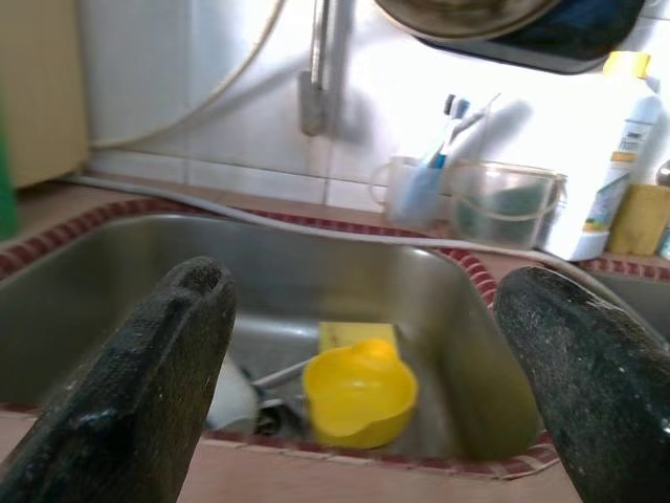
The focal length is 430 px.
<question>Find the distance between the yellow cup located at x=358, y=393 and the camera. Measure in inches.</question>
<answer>I'd say 15.8 inches.</answer>
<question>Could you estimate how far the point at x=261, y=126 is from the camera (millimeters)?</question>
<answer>Close to 536 millimeters.</answer>
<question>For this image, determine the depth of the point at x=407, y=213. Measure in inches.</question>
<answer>The point at x=407, y=213 sits about 20.1 inches away.</answer>
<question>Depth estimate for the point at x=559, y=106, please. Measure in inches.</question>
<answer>It's roughly 20.3 inches from the lens.</answer>
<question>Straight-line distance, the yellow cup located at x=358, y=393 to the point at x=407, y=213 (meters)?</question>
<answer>Around 0.220 meters.</answer>
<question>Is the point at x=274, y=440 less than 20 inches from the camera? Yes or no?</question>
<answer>Yes</answer>
